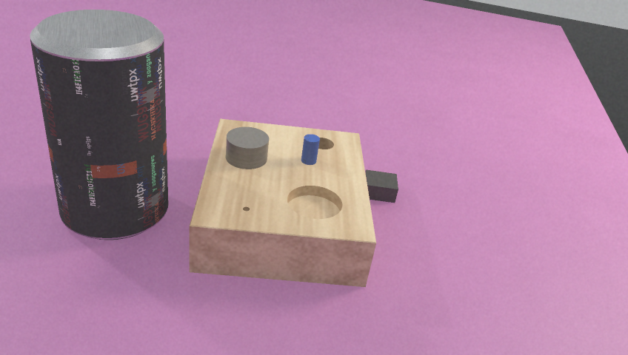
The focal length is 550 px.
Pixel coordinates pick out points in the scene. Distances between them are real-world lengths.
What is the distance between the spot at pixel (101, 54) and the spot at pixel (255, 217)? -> approx. 5 inches
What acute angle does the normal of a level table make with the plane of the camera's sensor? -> approx. 34°
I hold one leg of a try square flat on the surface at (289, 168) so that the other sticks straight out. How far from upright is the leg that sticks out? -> approx. 0°
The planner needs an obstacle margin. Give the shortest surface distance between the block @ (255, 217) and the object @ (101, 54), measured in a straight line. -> approx. 1 inch
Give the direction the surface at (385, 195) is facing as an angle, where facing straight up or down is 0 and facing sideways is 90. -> approx. 90°
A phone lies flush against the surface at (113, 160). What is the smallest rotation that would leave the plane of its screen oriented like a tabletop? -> approx. 90°
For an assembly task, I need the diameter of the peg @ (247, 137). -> approx. 1 inch
